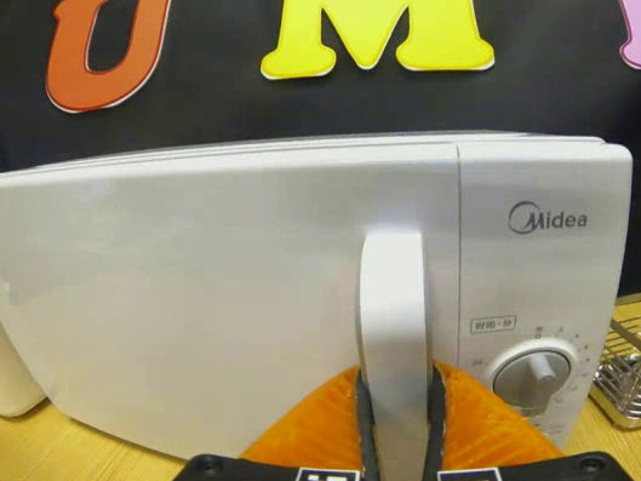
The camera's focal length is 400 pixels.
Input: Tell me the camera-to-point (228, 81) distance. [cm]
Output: That's 50.7 centimeters.
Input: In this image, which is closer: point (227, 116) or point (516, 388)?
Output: Point (516, 388) is the nearer one.
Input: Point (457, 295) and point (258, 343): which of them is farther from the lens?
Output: It's point (258, 343).
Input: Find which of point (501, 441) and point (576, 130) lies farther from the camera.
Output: Probably point (576, 130).
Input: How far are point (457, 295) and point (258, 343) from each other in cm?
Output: approx 8.2 centimeters
